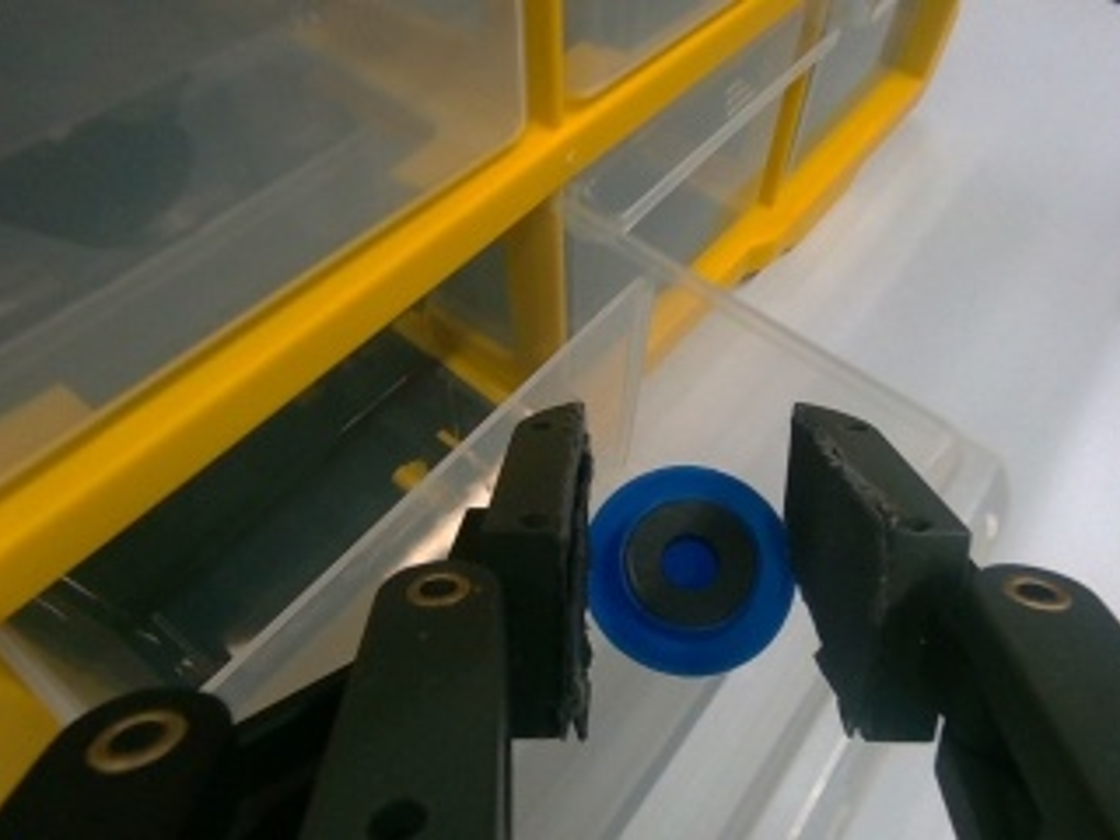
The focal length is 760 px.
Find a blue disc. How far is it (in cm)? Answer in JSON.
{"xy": [691, 579], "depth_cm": 8.8}
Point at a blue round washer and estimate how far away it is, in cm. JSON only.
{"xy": [680, 649], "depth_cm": 8.4}
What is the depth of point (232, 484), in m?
0.217
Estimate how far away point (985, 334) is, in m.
0.289
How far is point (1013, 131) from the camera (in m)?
0.364
